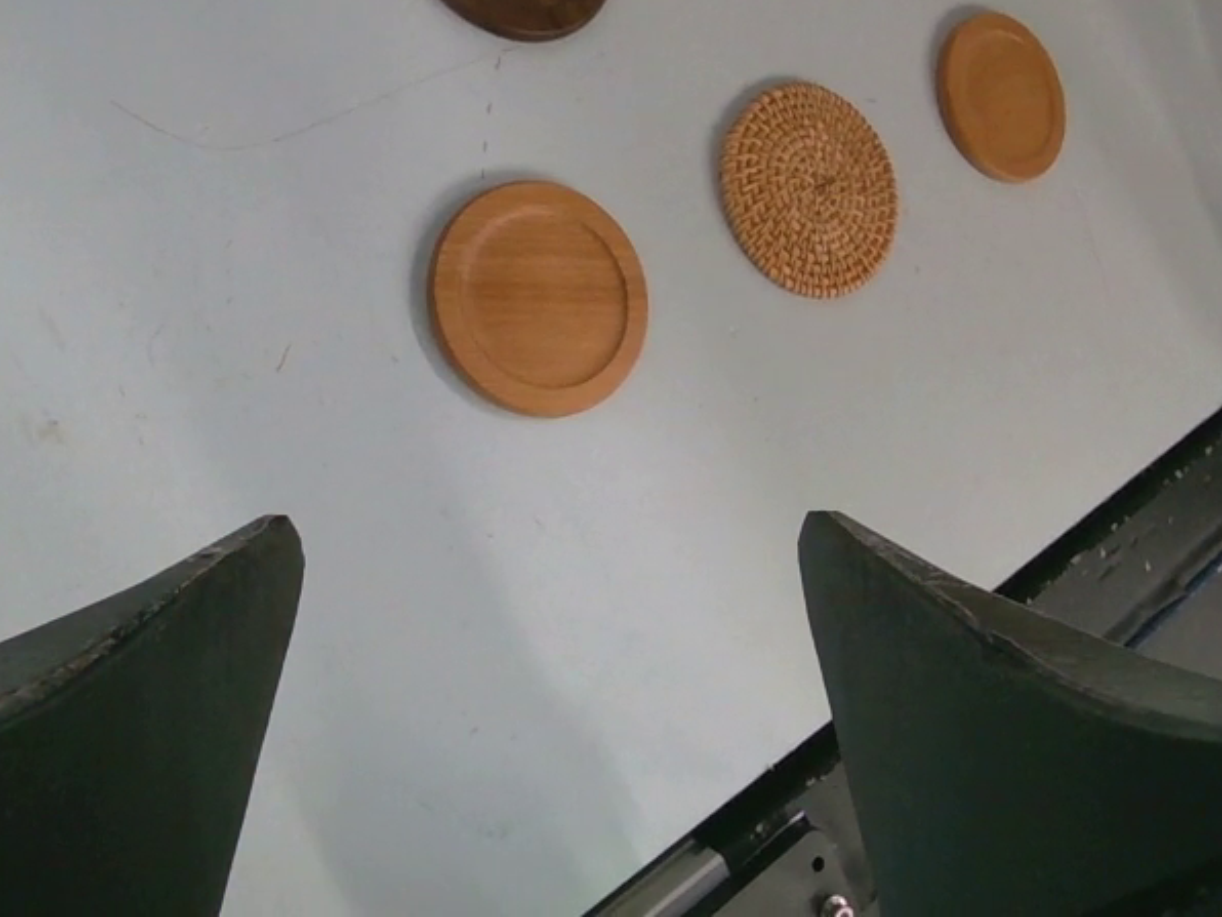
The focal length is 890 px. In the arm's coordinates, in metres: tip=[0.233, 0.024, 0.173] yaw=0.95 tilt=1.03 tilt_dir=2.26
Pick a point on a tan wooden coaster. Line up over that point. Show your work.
Tan wooden coaster: at (534, 275)
Spot straight below the gripper: (359, 529)
Offset right in the image ≈ 0.064 m
Offset up in the image ≈ 0.095 m
Image right, in the arm's axes = (cos(yaw), sin(yaw)) = (cos(0.95), sin(0.95)) = (0.582, 0.813)
Image up, in the arm's axes = (-sin(yaw), cos(yaw)) = (-0.813, 0.582)
Move = offset right × image right + offset up × image up = 0.064 × (0.582, 0.813) + 0.095 × (-0.813, 0.582) = (-0.040, 0.107) m
Goal = tip + move = (0.233, 0.024) + (-0.040, 0.107) = (0.193, 0.131) m
Length of the move = √((-0.040)² + 0.107²) = 0.114 m
Lined up before the move (within 0.02 m)? 0.114 ≥ 0.02, so no
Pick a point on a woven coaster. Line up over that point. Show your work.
Woven coaster: at (806, 169)
Spot straight below the gripper: (359, 529)
Offset right in the image ≈ 0.196 m
Offset up in the image ≈ 0.159 m
Image right, in the arm's axes = (cos(yaw), sin(yaw)) = (cos(0.95), sin(0.95)) = (0.582, 0.813)
Image up, in the arm's axes = (-sin(yaw), cos(yaw)) = (-0.813, 0.582)
Move = offset right × image right + offset up × image up = 0.196 × (0.582, 0.813) + 0.159 × (-0.813, 0.582) = (-0.015, 0.252) m
Goal = tip + move = (0.233, 0.024) + (-0.015, 0.252) = (0.218, 0.276) m
Length of the move = √((-0.015)² + 0.252²) = 0.252 m
Lined up before the move (within 0.02 m)? 0.252 ≥ 0.02, so no
